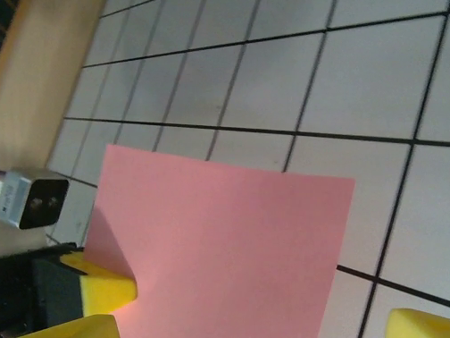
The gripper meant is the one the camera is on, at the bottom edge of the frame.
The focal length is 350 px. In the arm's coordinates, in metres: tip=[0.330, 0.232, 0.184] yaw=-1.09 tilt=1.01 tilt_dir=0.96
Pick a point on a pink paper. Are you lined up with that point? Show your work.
Pink paper: at (229, 249)
Going straight down, the gripper lands at: (412, 336)
Gap right in the picture: about -0.080 m
Gap up in the picture: about 0.053 m
Picture right, in the arm's axes = (cos(yaw), sin(yaw)) = (cos(-1.09), sin(-1.09)) = (0.462, -0.887)
Picture up, in the arm's axes = (-sin(yaw), cos(yaw)) = (0.887, 0.462)
Move = gap right * picture right + gap up * picture up = -0.080 * (0.462, -0.887) + 0.053 * (0.887, 0.462) = (0.010, 0.095) m
Goal = tip + move = (0.330, 0.232) + (0.010, 0.095) = (0.340, 0.327) m
Distance to move = sqrt(0.010^2 + 0.095^2) = 0.096 m
Lined up (within 0.02 m)? 0.096 >= 0.02, so no
